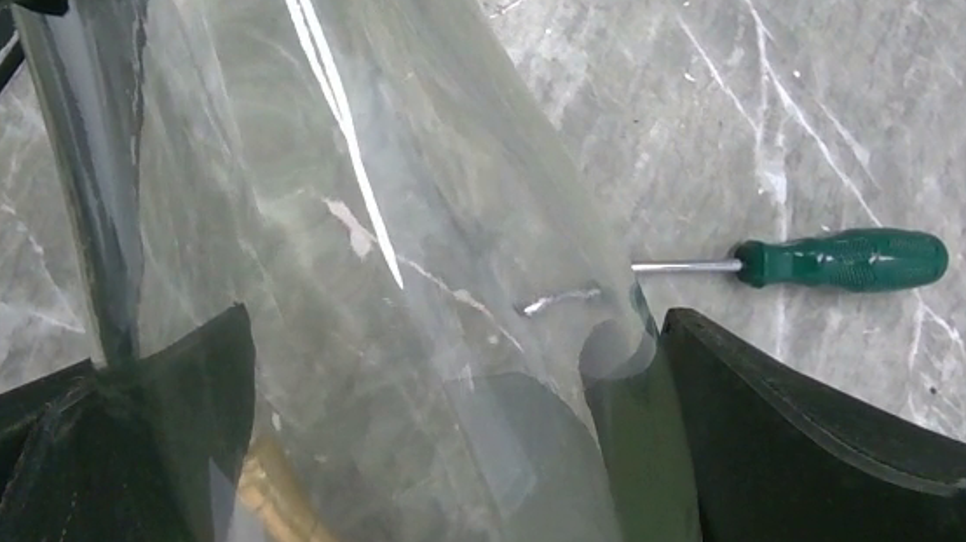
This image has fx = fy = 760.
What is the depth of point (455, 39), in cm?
28.9
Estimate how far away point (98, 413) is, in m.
0.097
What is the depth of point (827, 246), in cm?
30.7
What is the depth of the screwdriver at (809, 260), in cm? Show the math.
Real size ≈ 11.0 cm
Endpoints: (677, 260), (947, 260)
Apparent size = 947 − 677 = 270 px
Distance = focal length × real size / apparent size = 760 × 11.0 / 270 = 31.0 cm
